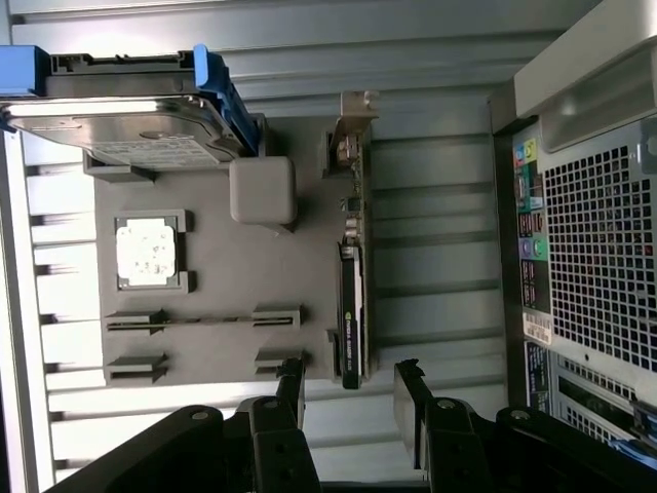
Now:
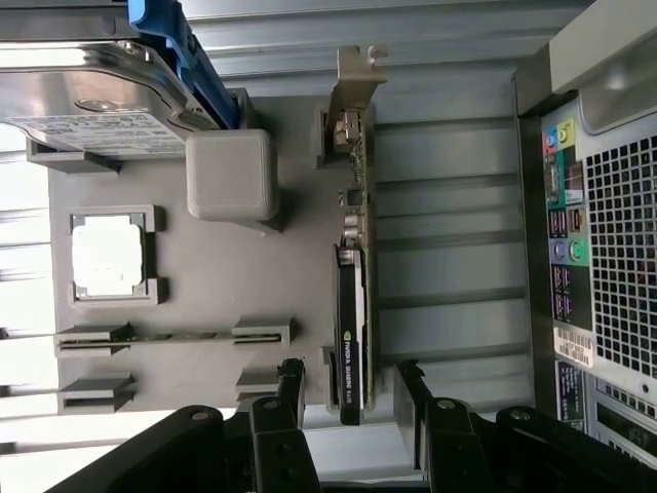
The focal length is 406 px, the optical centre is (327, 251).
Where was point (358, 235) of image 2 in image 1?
[357, 235]
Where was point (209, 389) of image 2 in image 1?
[231, 365]
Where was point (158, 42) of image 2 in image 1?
[212, 96]
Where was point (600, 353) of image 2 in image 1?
[556, 332]
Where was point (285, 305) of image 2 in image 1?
[296, 293]
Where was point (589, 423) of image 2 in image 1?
[553, 394]
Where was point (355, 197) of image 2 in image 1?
[354, 204]
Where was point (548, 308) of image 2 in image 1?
[518, 297]
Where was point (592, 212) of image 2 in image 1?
[549, 215]
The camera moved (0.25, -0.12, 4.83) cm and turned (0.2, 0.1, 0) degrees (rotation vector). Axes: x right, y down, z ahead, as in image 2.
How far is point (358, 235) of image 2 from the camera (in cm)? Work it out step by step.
In image 1: (357, 235)
Lens distortion: small
Corrected for the turn = (357, 235) rotated by (-0.2, -0.1, 0) degrees = (356, 236)
Shift in x = 356 - 358 = -2 px, too small to triangulate
Depth ≈ 19.8 cm
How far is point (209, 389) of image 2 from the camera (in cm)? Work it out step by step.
In image 1: (231, 365)
Lens distortion: small
Corrected for the turn = (231, 365) rotated by (-0.2, -0.1, 0) degrees = (230, 367)
Shift in y = 367 - 389 = -22 px
Pixels from centre = 367 - 251 = 116 px
Depth = (focal length × move down - pixels from centre × move ahead) / shift = (406 × (-0.12) - 116 × 4.83) / (-22) = (-48.72 - 560.28) / (-22) = -609 / (-22) = 27.7 cm
